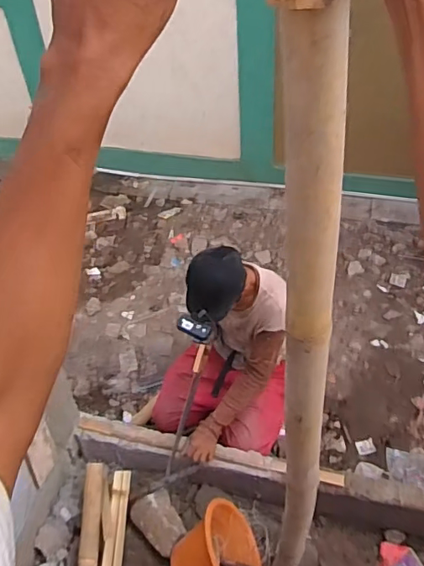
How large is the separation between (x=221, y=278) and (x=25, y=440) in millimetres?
1149

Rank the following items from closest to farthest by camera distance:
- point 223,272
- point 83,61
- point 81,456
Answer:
1. point 83,61
2. point 223,272
3. point 81,456

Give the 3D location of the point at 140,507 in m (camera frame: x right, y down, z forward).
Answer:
(-0.216, 0.670, 1.684)

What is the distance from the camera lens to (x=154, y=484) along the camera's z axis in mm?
1695

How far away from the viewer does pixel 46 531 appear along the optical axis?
65.13 inches

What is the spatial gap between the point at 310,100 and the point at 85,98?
233mm

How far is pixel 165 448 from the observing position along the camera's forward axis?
170.1cm

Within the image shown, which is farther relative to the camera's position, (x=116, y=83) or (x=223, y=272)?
(x=223, y=272)

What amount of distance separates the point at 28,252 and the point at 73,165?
6.0cm

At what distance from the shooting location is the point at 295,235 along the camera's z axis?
0.571 metres

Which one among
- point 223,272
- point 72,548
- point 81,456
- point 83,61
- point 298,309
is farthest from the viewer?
point 81,456

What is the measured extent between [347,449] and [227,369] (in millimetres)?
560

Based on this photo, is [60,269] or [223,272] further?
[223,272]

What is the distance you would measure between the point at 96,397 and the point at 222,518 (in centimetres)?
83.3

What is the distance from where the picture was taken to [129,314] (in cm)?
257.6

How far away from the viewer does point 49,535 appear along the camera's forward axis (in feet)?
5.417

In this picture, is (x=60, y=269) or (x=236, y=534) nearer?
(x=60, y=269)

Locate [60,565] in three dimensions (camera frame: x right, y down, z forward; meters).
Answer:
(-0.435, 0.795, 1.615)

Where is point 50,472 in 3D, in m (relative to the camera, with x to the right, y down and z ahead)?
(-0.487, 0.558, 1.660)

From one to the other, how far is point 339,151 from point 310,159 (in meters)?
0.032

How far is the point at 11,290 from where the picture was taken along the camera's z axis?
31.9 cm

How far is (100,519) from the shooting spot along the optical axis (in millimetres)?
1637

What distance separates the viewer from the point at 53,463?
164.5 cm
